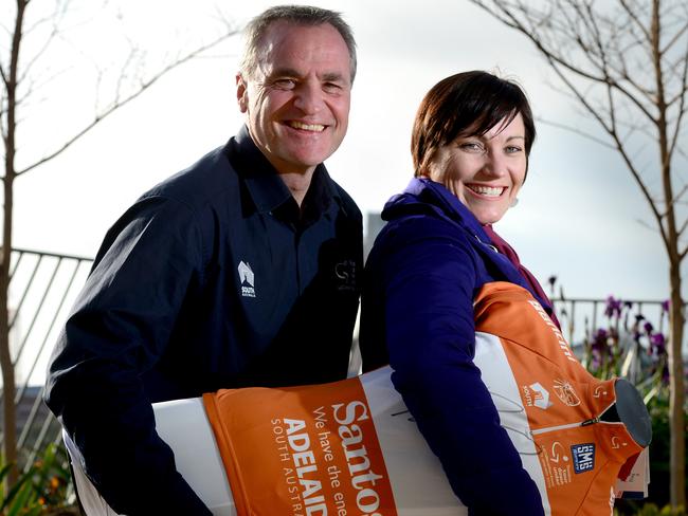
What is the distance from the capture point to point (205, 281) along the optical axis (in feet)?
6.69

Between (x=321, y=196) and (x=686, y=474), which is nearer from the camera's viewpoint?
(x=321, y=196)

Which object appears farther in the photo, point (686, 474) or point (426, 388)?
point (686, 474)

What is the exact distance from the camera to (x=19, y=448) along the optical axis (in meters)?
5.42

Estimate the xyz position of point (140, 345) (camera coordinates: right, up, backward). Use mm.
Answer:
(-429, -184, -1875)

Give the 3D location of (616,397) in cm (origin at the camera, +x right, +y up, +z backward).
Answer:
(54, -28, -177)

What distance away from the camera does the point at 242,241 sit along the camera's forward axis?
2.09 metres

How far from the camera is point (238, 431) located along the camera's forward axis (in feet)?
5.74

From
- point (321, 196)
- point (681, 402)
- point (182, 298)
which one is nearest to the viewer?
point (182, 298)

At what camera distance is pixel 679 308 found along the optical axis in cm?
475

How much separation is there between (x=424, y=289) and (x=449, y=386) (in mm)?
194

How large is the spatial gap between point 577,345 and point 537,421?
5223 millimetres

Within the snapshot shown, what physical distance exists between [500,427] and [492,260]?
17.1 inches

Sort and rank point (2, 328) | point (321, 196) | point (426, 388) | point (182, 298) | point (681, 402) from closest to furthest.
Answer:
point (426, 388) < point (182, 298) < point (321, 196) < point (2, 328) < point (681, 402)

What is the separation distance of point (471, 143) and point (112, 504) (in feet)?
3.80

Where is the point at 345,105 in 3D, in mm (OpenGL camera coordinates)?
(4, 395, -2303)

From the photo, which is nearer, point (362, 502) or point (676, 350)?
point (362, 502)

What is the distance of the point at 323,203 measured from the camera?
233 cm

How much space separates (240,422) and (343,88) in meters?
0.95

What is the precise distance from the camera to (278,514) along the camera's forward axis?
171cm

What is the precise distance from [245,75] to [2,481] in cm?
277

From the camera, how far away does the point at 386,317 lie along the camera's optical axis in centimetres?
171

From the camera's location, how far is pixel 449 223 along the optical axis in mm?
1912
